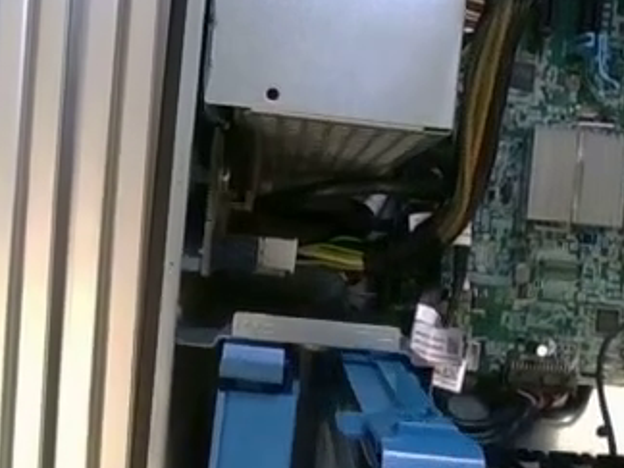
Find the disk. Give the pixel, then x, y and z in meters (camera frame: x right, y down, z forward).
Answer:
(409, 467), at (0.016, 0.037, 0.118)

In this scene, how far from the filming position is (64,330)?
35.8 centimetres

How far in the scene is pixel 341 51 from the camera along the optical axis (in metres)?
0.190

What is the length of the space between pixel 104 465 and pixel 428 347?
179 mm

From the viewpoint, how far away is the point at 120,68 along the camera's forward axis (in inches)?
14.15

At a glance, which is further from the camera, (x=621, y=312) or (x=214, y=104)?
(x=621, y=312)

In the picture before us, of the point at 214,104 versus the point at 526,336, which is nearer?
the point at 214,104

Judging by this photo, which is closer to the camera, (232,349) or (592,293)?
(232,349)

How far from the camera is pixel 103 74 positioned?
0.359m

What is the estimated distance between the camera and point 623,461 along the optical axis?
286 mm

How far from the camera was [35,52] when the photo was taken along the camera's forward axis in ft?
1.172

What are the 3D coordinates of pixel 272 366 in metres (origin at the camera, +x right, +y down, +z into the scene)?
(-0.010, 0.034, 0.195)

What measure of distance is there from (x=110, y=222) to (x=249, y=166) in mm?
150

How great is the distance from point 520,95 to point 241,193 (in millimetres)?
166

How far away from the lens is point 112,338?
360 millimetres

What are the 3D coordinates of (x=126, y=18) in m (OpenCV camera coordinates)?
(-0.086, -0.100, 0.360)

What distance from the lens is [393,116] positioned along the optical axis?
191mm

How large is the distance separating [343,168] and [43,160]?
15.9 cm
